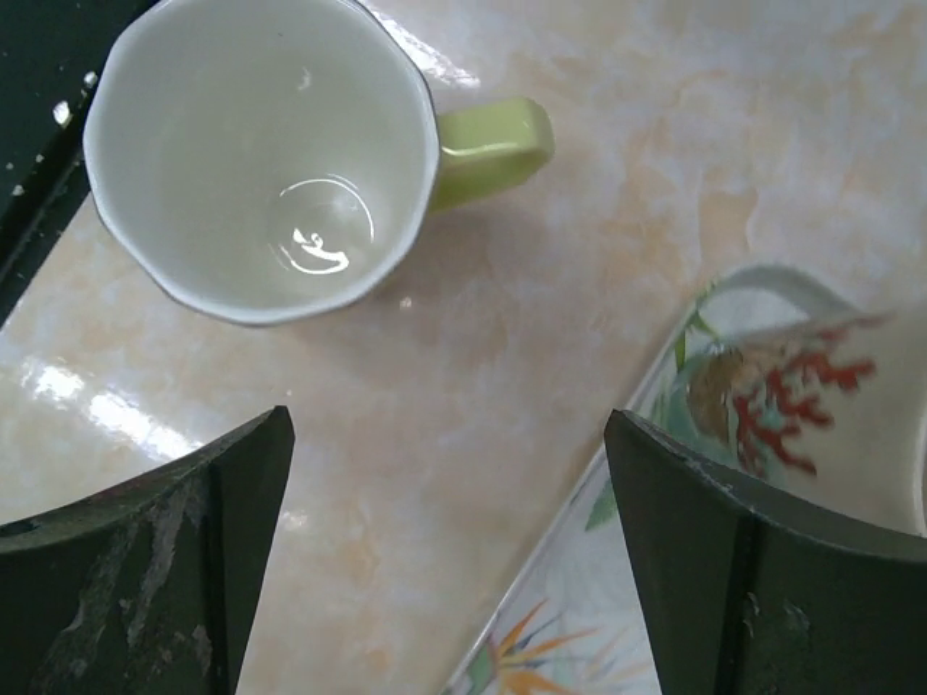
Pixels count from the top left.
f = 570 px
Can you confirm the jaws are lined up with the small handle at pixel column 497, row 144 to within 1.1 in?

nope

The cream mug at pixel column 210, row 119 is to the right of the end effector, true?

nope

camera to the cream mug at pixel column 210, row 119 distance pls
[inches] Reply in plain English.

The cream mug at pixel column 210, row 119 lies at roughly 5.8 in from the camera.

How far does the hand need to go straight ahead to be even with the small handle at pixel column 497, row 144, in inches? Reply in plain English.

To be level with the small handle at pixel column 497, row 144, the gripper must still advance 2.3 in.

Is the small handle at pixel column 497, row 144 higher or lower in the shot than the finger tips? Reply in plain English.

In the shot, the small handle at pixel column 497, row 144 appears higher than the finger tips.

